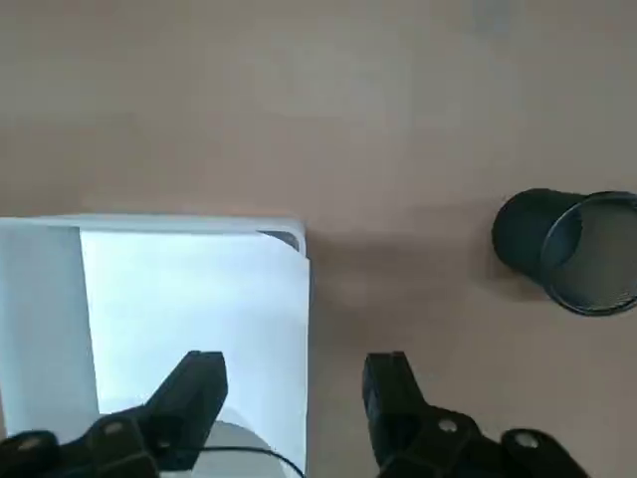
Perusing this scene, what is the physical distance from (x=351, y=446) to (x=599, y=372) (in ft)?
0.872

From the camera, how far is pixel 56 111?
35.7cm

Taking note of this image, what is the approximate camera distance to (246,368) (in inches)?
15.69

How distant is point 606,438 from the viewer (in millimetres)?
400

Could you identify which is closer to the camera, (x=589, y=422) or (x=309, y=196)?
(x=309, y=196)

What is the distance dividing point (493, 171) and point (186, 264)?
0.304m

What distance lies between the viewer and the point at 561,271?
35.5cm

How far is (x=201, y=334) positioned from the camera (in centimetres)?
39.3

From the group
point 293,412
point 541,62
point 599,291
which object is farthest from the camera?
point 293,412

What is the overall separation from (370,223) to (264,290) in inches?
4.85

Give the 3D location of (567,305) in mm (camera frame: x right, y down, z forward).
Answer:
(177, 45, 275)

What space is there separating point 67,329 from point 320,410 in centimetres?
26.5

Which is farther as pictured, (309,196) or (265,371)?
(265,371)

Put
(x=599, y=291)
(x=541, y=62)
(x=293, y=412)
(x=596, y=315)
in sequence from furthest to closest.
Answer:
1. (x=293, y=412)
2. (x=541, y=62)
3. (x=599, y=291)
4. (x=596, y=315)

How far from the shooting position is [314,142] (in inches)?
13.91

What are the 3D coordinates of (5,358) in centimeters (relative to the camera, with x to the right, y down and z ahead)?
(-25.0, 9.1, 30.2)

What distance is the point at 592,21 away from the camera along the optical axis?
0.324m

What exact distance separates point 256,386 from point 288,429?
55mm

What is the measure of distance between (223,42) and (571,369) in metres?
0.461

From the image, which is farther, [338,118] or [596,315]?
[338,118]

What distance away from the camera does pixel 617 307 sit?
0.269 meters

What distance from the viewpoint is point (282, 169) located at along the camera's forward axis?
0.359 meters

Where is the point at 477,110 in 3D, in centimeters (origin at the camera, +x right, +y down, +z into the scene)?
(13.9, -11.9, 34.2)
